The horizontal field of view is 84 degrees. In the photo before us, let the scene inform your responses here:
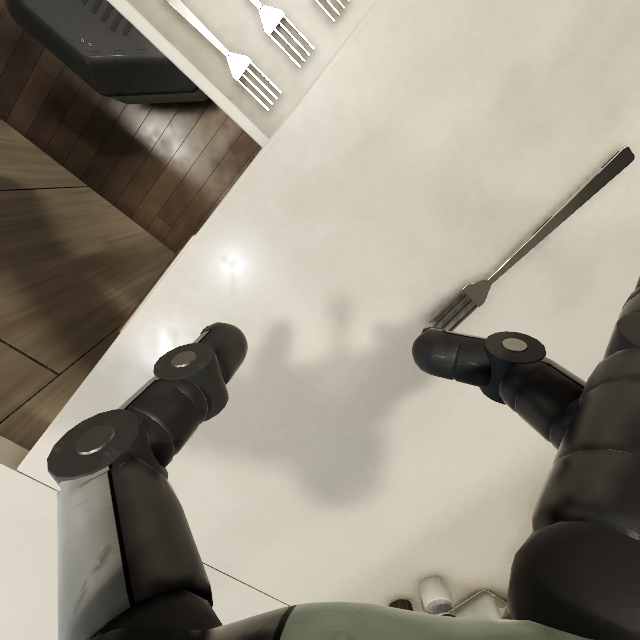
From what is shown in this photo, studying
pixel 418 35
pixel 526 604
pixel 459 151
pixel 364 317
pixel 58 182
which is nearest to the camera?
pixel 526 604

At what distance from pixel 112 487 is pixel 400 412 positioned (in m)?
0.303

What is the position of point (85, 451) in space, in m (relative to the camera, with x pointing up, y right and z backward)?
(-0.031, -0.055, -0.083)

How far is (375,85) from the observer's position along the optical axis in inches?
9.49

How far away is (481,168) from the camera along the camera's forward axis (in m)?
0.264

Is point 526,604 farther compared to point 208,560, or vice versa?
point 208,560

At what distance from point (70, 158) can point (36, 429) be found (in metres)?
0.980

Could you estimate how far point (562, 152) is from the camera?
0.263 m

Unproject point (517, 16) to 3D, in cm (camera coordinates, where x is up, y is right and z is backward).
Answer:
(19.8, 12.9, -23.0)

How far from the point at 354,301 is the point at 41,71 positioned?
124.4 centimetres

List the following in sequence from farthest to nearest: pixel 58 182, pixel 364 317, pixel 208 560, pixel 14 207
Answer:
pixel 58 182 > pixel 14 207 > pixel 208 560 > pixel 364 317

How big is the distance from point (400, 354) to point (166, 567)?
0.279 metres

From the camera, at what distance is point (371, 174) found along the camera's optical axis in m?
0.262

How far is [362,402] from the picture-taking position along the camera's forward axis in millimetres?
338

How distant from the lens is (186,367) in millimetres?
110

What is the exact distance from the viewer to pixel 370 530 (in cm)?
40.5

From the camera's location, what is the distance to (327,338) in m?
0.311

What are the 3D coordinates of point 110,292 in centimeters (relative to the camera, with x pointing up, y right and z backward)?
(5.5, -42.0, -70.7)

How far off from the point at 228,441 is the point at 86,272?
21.89 inches

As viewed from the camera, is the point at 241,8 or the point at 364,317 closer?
the point at 364,317

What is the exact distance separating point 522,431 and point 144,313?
379mm

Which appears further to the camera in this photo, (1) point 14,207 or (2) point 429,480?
(1) point 14,207

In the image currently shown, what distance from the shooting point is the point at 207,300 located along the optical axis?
0.961 ft
